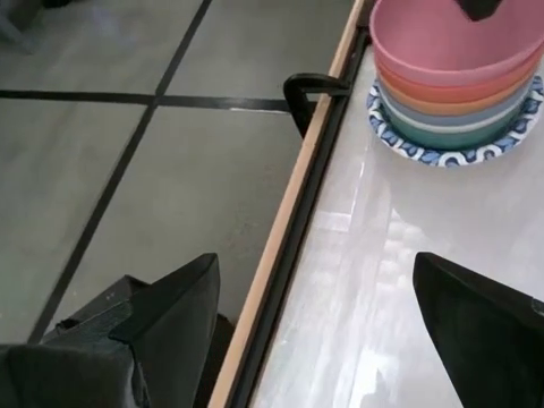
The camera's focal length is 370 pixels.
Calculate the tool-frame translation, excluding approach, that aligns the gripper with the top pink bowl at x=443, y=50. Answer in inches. 5.5in to the right, then 3.0in up.
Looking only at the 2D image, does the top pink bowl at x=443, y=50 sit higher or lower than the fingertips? Higher.
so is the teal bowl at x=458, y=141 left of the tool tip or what No.
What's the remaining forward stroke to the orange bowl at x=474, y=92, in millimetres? ~227mm.
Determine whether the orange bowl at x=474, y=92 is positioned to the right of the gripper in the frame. Yes.
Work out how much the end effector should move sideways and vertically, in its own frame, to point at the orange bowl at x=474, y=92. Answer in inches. 6.0in to the right, then 1.6in up.
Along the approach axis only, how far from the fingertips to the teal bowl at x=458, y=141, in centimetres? ~27.1cm.
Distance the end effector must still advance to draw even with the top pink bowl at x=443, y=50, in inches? ~10.8in.
